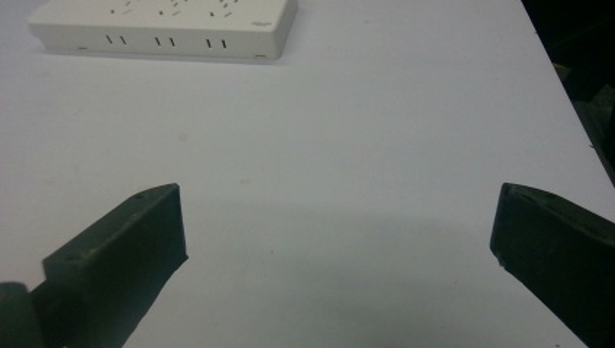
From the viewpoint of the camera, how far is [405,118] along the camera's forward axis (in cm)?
20.4

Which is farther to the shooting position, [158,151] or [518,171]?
[158,151]

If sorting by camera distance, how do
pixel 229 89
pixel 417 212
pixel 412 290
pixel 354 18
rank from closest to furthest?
pixel 412 290 < pixel 417 212 < pixel 229 89 < pixel 354 18

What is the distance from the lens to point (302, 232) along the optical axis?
0.523 ft

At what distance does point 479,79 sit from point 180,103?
0.700ft

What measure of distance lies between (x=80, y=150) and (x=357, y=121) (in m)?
0.180

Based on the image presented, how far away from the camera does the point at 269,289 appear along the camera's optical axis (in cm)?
14.3

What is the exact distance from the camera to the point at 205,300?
141 mm

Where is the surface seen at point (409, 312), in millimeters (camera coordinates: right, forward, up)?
(44, 134, -59)

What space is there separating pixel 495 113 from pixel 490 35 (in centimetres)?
9.5

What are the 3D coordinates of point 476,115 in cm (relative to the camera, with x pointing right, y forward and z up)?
(10.9, 20.2, 3.7)

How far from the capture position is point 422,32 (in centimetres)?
26.2

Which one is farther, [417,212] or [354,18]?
[354,18]

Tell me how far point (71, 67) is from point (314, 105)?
0.209m

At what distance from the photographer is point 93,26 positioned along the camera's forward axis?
25.2cm

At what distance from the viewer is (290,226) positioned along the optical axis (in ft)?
0.530

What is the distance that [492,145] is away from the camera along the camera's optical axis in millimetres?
186
